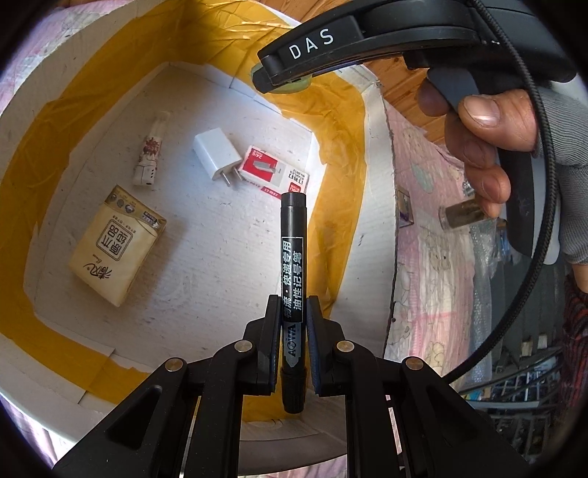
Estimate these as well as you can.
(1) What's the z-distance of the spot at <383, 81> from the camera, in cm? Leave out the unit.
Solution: 40.5
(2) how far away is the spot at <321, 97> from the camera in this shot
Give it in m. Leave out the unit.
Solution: 0.214
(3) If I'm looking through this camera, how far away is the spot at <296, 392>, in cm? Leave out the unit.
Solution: 10.3
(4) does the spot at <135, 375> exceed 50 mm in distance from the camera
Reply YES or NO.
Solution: YES
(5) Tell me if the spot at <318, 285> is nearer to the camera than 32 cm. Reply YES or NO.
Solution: YES
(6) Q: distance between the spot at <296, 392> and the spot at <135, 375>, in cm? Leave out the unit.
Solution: 12.6
